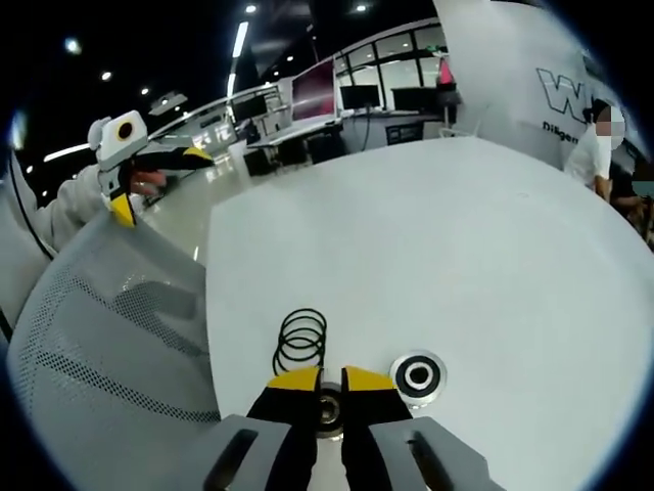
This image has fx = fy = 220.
From the lens, the point at x=244, y=106 is about two thousand seven hundred nine millimetres away.
Out of the point at x=343, y=359 and the point at x=386, y=229, closest to the camera is the point at x=343, y=359.
The range from the camera to the point at x=385, y=192 is three hundred seventy-two millimetres.
Measured from the camera, the point at x=489, y=134 is one thousand two hundred forty-eight millimetres away.
